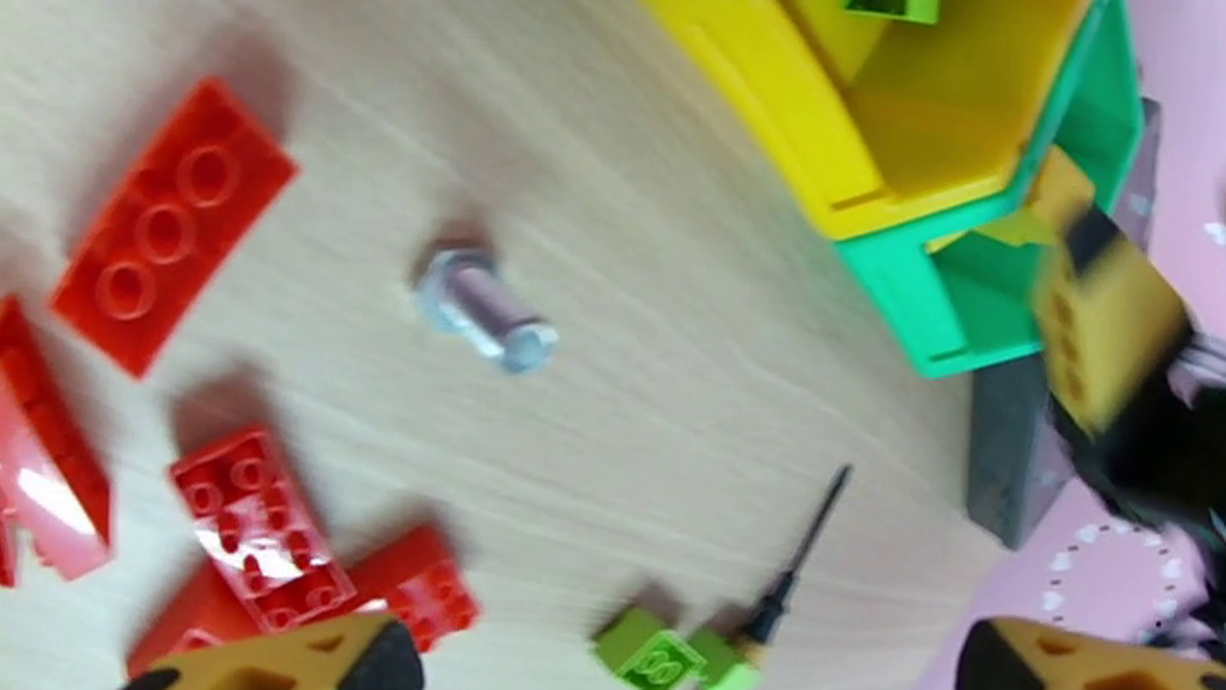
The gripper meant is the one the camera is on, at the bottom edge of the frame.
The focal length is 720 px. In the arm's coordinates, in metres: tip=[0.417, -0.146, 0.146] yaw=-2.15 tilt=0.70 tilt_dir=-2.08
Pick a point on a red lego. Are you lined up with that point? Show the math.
Red lego: pixel (210, 171)
Spot straight below the gripper: (372, 327)
Offset right in the image ≈ -0.038 m
Offset up in the image ≈ 0.056 m
Image right, in the arm's axes = (cos(yaw), sin(yaw)) = (cos(-2.15), sin(-2.15)) = (-0.547, -0.837)
Image up, in the arm's axes = (-sin(yaw), cos(yaw)) = (0.837, -0.547)
Move = offset right × image right + offset up × image up = -0.038 × (-0.547, -0.837) + 0.056 × (0.837, -0.547) = (0.068, 0.001) m
New position = tip + move = (0.417, -0.146) + (0.068, 0.001) = (0.485, -0.145) m
Length of the move = √(0.068² + 0.001²) = 0.068 m
Lined up (within 0.02 m)? 0.068 ≥ 0.02, so no
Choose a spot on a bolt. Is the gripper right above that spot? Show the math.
Bolt: pixel (467, 301)
Spot straight below the gripper: (372, 327)
Offset right in the image ≈ 0.020 m
Offset up in the image ≈ 0.010 m
Image right, in the arm's axes = (cos(yaw), sin(yaw)) = (cos(-2.15), sin(-2.15)) = (-0.547, -0.837)
Image up, in the arm's axes = (-sin(yaw), cos(yaw)) = (0.837, -0.547)
Move = offset right × image right + offset up × image up = 0.020 × (-0.547, -0.837) + 0.010 × (0.837, -0.547) = (-0.003, -0.022) m
New position = tip + move = (0.417, -0.146) + (-0.003, -0.022) = (0.414, -0.168) m
Length of the move = √((-0.003)² + (-0.022)²) = 0.022 m
Lined up (within 0.02 m)? 0.022 ≥ 0.02, so no
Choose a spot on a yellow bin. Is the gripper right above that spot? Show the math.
Yellow bin: pixel (888, 120)
Spot straight below the gripper: (372, 327)
Offset right in the image ≈ 0.180 m
Offset up in the image ≈ 0.041 m
Image right, in the arm's axes = (cos(yaw), sin(yaw)) = (cos(-2.15), sin(-2.15)) = (-0.547, -0.837)
Image up, in the arm's axes = (-sin(yaw), cos(yaw)) = (0.837, -0.547)
Move = offset right × image right + offset up × image up = 0.180 × (-0.547, -0.837) + 0.041 × (0.837, -0.547) = (-0.064, -0.173) m
New position = tip + move = (0.417, -0.146) + (-0.064, -0.173) = (0.353, -0.319) m
Length of the move = √((-0.064)² + (-0.173)²) = 0.184 m
Lined up (within 0.02 m)? 0.184 ≥ 0.02, so no
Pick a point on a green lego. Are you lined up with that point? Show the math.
Green lego: pixel (646, 654)
Spot straight below the gripper: (372, 327)
Offset right in the image ≈ 0.075 m
Offset up in the image ≈ -0.177 m
Image right, in the arm's axes = (cos(yaw), sin(yaw)) = (cos(-2.15), sin(-2.15)) = (-0.547, -0.837)
Image up, in the arm's axes = (-sin(yaw), cos(yaw)) = (0.837, -0.547)
Move = offset right × image right + offset up × image up = 0.075 × (-0.547, -0.837) + (-0.177) × (0.837, -0.547) = (-0.189, 0.034) m
New position = tip + move = (0.417, -0.146) + (-0.189, 0.034) = (0.228, -0.112) m
Length of the move = √((-0.189)² + 0.034²) = 0.192 m
Lined up (within 0.02 m)? 0.192 ≥ 0.02, so no
